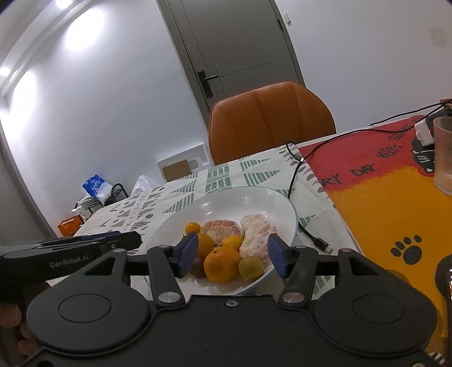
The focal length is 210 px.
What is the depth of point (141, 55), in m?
1.391
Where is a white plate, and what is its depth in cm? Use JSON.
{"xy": [231, 204], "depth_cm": 32.6}
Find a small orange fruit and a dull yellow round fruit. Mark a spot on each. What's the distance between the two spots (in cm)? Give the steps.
Small orange fruit: pixel (222, 261), depth ~ 21.2 cm
Dull yellow round fruit: pixel (251, 269), depth ~ 19.8 cm
Gap across the image ~ 3.0 cm
Depth gap = 21.2 - 19.8 = 1.4 cm
Straight-line distance = sqrt(gap across the image**2 + depth gap**2) = sqrt(3.0**2 + 1.4**2) = 3.3 cm
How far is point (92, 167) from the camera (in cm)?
181.1
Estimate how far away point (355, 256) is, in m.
0.078
